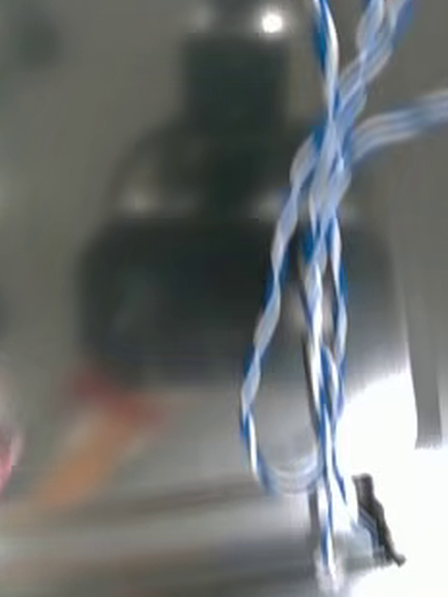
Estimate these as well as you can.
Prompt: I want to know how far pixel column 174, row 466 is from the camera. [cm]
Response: 16.8 centimetres.

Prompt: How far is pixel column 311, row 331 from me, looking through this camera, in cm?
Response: 15.8 centimetres.

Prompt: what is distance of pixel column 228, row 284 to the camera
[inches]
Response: 6.1 inches.

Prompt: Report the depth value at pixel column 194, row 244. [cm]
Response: 15.3 centimetres.

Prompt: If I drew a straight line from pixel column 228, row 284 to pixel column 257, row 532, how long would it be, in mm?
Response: 59 millimetres.

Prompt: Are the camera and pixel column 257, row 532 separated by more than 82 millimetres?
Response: Yes.

